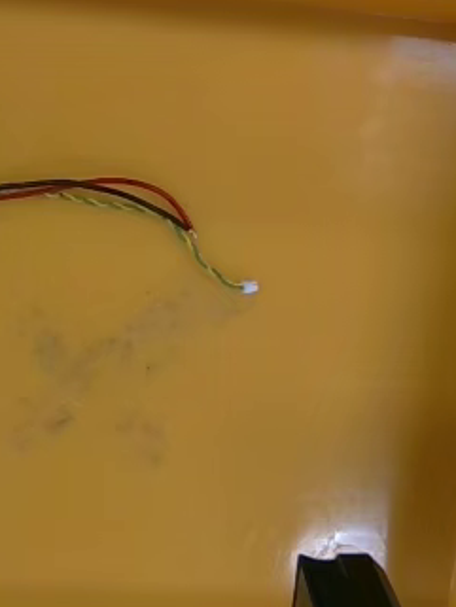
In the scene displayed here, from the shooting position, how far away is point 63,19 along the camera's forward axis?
233 millimetres

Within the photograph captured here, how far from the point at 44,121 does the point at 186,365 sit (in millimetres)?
102

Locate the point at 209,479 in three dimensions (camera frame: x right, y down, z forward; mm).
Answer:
(-8, 66, 294)

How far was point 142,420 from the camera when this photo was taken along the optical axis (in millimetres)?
282

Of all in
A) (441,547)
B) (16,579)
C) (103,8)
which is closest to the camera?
(103,8)

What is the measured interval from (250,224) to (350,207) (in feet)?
0.121

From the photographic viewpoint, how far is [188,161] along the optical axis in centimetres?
25.6

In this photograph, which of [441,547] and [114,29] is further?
[441,547]

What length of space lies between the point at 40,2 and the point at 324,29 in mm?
97

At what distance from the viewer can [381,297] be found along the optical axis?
28.7 cm

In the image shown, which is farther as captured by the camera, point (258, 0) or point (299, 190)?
point (299, 190)

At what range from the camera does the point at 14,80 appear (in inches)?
9.28

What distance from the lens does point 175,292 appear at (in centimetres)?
26.9

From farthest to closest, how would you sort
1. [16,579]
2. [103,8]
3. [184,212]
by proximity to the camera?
[16,579], [184,212], [103,8]

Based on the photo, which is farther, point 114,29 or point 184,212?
point 184,212

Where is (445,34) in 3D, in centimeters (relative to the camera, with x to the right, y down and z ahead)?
(7.6, -9.4, 26.3)

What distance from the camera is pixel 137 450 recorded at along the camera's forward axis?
0.934ft

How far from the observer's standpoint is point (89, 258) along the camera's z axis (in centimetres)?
25.9

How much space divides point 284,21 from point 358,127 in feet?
0.150

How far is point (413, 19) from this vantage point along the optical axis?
0.848 ft

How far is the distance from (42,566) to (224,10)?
216 mm

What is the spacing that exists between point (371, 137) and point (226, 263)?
68mm

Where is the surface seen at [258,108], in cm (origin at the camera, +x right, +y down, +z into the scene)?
(1.0, -6.7, 25.6)
